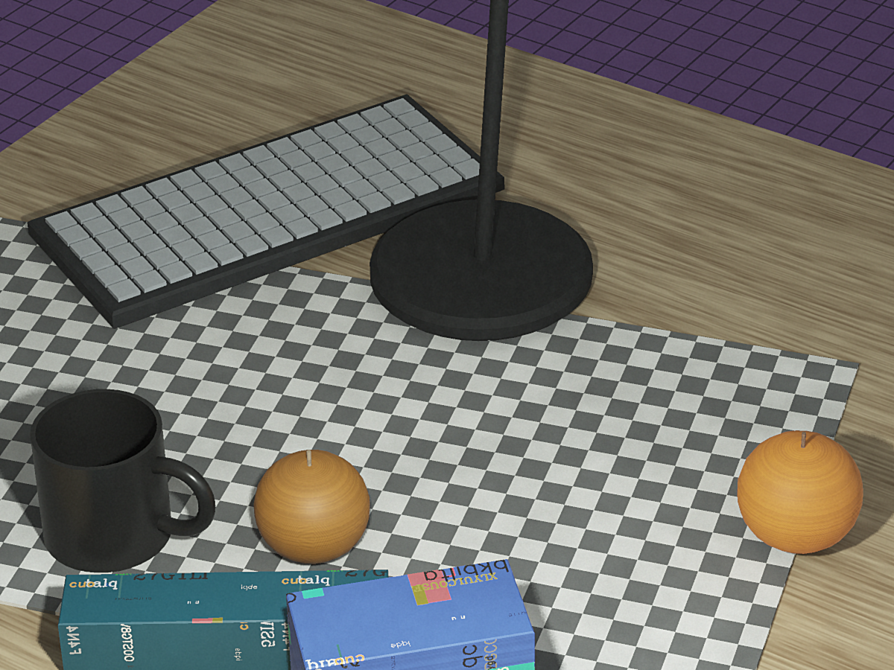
Checking the mug @ (x=114, y=496) against the keyboard @ (x=258, y=209), the farther from the camera turns out to be the keyboard.
Along the camera's viewing axis, the box @ (x=185, y=619) is 1.61m out.
In the real scene, the keyboard @ (x=258, y=209) and the box @ (x=185, y=619) are separated by 0.44m, point to point.
The spot at pixel (x=869, y=175) has a depth from the camera of 2.03m.
Measured from the camera, the closer of the spot at pixel (x=437, y=79) and the spot at pixel (x=118, y=429) is the spot at pixel (x=118, y=429).
For the spot at pixel (x=301, y=641) versus the spot at pixel (x=646, y=418), closer to the camera is the spot at pixel (x=301, y=641).
The 3D distance between the spot at pixel (x=118, y=429) and the mug @ (x=114, y=496) comes to 0.07m.
